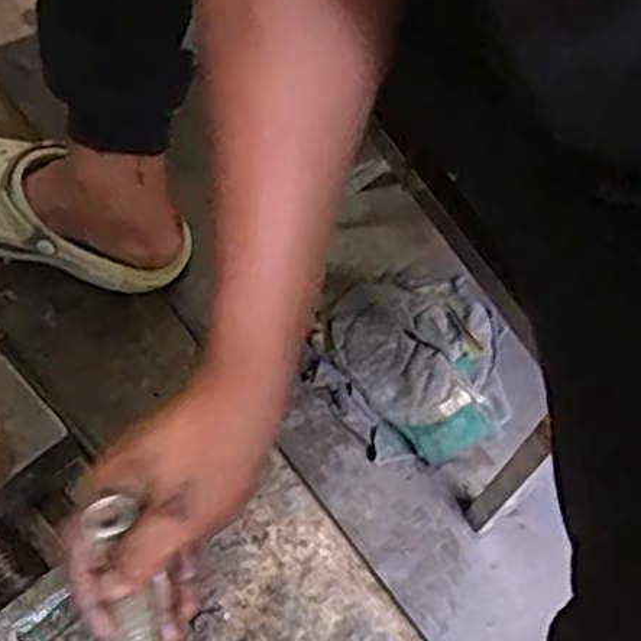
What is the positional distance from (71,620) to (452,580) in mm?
296

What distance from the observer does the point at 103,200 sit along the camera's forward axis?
2.242 ft

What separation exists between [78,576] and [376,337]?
40.5 centimetres

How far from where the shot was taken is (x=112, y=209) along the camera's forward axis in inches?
27.17

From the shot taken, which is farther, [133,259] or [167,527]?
[133,259]

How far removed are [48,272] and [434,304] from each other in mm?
354

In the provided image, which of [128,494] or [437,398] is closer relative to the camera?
[128,494]

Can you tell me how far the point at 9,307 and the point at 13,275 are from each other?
0.050m

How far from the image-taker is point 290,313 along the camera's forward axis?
378 mm

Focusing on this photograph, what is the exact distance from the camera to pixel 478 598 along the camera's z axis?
2.161ft

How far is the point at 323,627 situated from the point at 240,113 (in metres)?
0.424

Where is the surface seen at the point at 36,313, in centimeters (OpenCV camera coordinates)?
(-25.5, -0.6, 74.7)

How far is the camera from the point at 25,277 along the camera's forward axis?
0.781m

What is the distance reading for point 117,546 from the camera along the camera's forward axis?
1.186 ft

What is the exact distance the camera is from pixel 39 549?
0.586 metres

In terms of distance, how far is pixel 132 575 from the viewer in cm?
36.1

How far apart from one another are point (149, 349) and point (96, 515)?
0.399m

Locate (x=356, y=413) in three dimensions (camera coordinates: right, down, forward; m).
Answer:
(0.028, 0.078, 0.719)

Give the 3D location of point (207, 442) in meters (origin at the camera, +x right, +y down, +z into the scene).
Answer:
(-0.049, 0.052, 0.364)

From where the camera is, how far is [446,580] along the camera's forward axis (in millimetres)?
661

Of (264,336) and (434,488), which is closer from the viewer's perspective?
(264,336)
